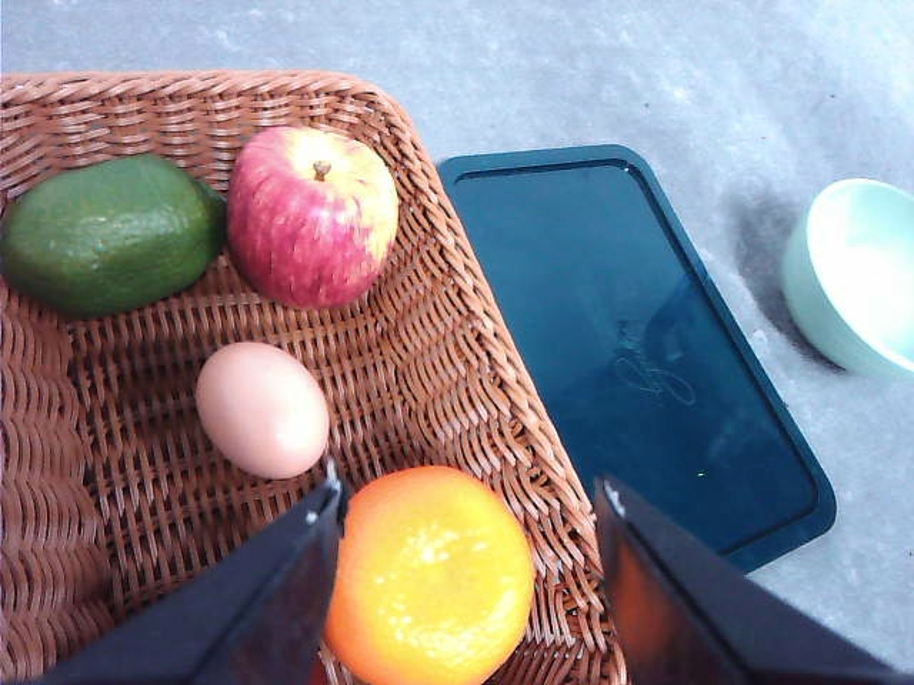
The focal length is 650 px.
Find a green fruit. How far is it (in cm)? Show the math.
Position in the image: (109, 236)
Edges: (95, 164), (131, 308)
Size in pixels = √((131 − 95)² + (308 − 164)²) = 148 px
Actual size ≈ 5.5 cm
Depth = focal length × actual size ÷ size in pixels = 650 × 5.5 ÷ 148 = 24.2 cm
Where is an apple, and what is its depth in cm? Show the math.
Position in the image: (312, 193)
Edges: (313, 129), (313, 307)
Size in pixels = 307 − 129 = 178 px
Actual size ≈ 7.6 cm
Depth = focal length × actual size ÷ size in pixels = 650 × 7.6 ÷ 178 = 27.8 cm
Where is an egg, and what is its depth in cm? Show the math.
Position in the image: (262, 406)
Edges: (210, 357), (314, 461)
Size in pixels = √((314 − 210)² + (461 − 357)²) = 147 px
Actual size ≈ 5.7 cm
Depth = focal length × actual size ÷ size in pixels = 650 × 5.7 ÷ 147 = 25.2 cm
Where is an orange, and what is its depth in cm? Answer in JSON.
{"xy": [433, 591], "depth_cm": 21.2}
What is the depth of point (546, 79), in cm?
47.0
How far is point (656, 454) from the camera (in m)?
0.35
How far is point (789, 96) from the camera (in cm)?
57.5
